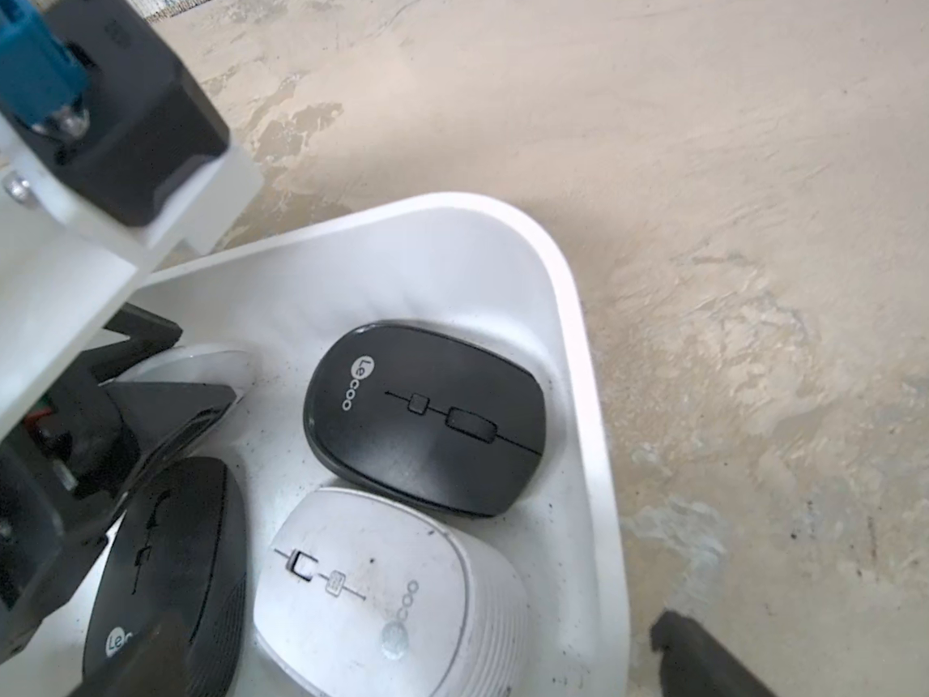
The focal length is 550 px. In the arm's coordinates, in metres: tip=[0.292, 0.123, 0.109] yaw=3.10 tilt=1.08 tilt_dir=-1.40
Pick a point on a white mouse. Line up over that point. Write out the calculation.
White mouse: pixel (393, 617)
Where the gripper would land: (533, 684)
Offset right in the image ≈ -0.034 m
Offset up in the image ≈ 0.015 m
Image right, in the arm's axes = (cos(yaw), sin(yaw)) = (cos(3.10), sin(3.10)) = (-0.999, 0.042)
Image up, in the arm's axes = (-sin(yaw), cos(yaw)) = (-0.042, -0.999)
Move = offset right * image right + offset up * image up = -0.034 * (-0.999, 0.042) + 0.015 * (-0.042, -0.999) = (0.033, -0.016) m
Goal = tip + move = (0.292, 0.123) + (0.033, -0.016) = (0.325, 0.107) m
Length of the move = sqrt(0.033^2 + (-0.016)^2) = 0.037 m
Lined up to begin with (within 0.02 m)? 0.037 >= 0.02, so no
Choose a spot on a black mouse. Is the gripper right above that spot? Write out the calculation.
Black mouse: pixel (425, 418)
Where the gripper would land: (533, 684)
Offset right in the image ≈ -0.024 m
Offset up in the image ≈ 0.074 m
Image right, in the arm's axes = (cos(yaw), sin(yaw)) = (cos(3.10), sin(3.10)) = (-0.999, 0.042)
Image up, in the arm's axes = (-sin(yaw), cos(yaw)) = (-0.042, -0.999)
Move = offset right * image right + offset up * image up = -0.024 * (-0.999, 0.042) + 0.074 * (-0.042, -0.999) = (0.021, -0.075) m
Goal = tip + move = (0.292, 0.123) + (0.021, -0.075) = (0.313, 0.048) m
Length of the move = sqrt(0.021^2 + (-0.075)^2) = 0.078 m
Lined up (within 0.02 m)? 0.078 >= 0.02, so no
